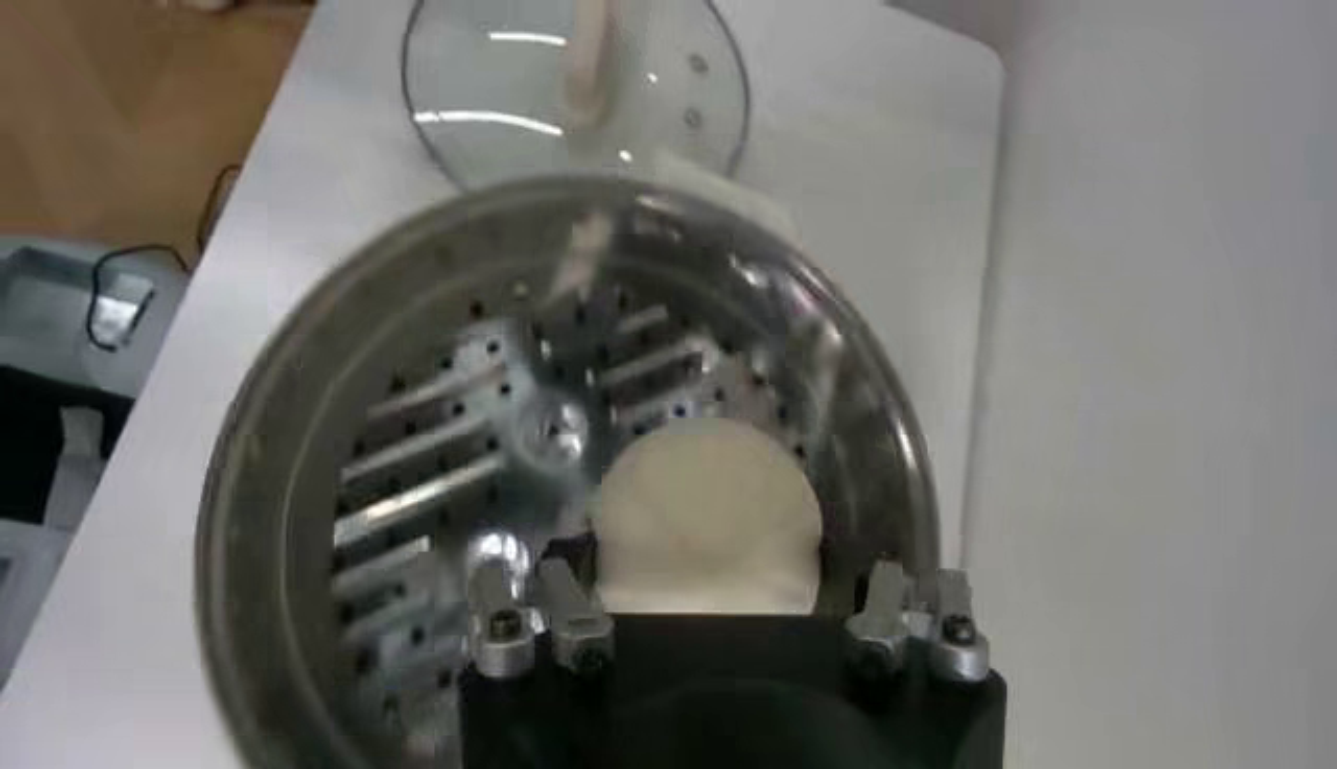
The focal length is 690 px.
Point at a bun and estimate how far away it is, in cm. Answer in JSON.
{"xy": [702, 523], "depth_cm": 22.0}
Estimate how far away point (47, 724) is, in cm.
39.6
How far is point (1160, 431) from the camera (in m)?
0.398
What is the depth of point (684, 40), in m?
0.596
